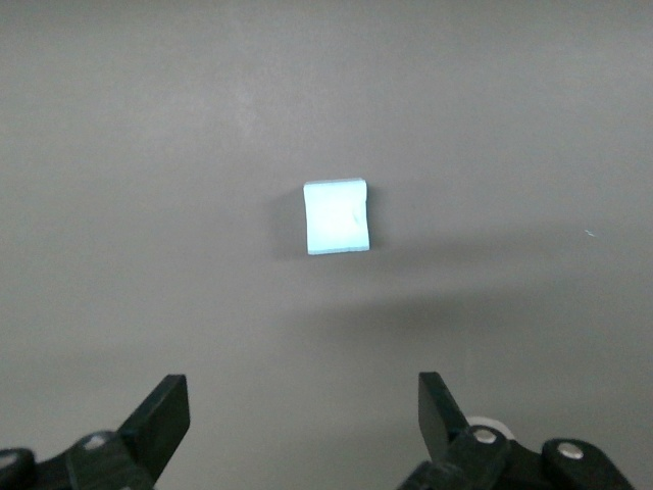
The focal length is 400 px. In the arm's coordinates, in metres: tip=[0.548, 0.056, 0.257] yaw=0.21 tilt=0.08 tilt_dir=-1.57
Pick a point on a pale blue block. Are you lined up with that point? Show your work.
Pale blue block: pixel (337, 214)
Spot straight below the gripper: (324, 266)
Offset right in the picture ≈ 0.016 m
Offset up in the picture ≈ 0.060 m
Picture right, in the arm's axes = (cos(yaw), sin(yaw)) = (cos(0.21), sin(0.21)) = (0.978, 0.208)
Picture up, in the arm's axes = (-sin(yaw), cos(yaw)) = (-0.208, 0.978)
Move = offset right * picture right + offset up * picture up = 0.016 * (0.978, 0.208) + 0.060 * (-0.208, 0.978) = (0.003, 0.062) m
Target = tip + move = (0.548, 0.056) + (0.003, 0.062) = (0.551, 0.118) m
Length of the move = sqrt(0.003^2 + 0.062^2) = 0.062 m
Lined up (within 0.02 m)? 0.062 >= 0.02, so no
